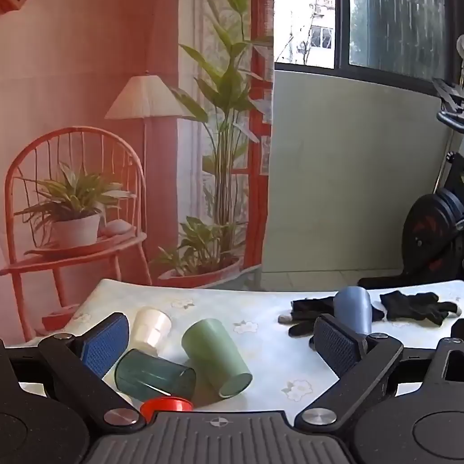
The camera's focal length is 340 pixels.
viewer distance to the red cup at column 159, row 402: 344 millimeters
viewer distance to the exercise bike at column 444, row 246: 1157 millimeters
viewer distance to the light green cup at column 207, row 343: 441 millimeters
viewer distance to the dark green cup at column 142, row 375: 396 millimeters
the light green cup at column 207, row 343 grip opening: 63 millimeters
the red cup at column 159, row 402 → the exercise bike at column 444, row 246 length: 1286 millimeters
